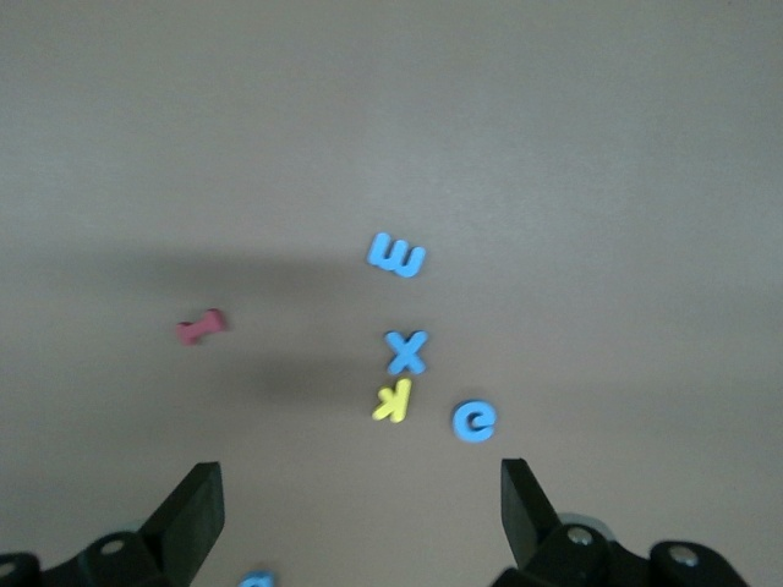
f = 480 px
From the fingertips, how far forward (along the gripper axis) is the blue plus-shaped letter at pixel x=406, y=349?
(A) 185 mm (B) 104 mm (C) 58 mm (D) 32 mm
A
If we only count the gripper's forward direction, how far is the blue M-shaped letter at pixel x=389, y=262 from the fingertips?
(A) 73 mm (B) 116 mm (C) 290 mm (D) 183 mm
D
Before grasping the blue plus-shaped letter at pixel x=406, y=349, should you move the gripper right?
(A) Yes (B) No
A
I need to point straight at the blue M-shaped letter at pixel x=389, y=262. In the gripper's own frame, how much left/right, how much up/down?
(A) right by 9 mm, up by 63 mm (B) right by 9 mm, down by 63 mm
A
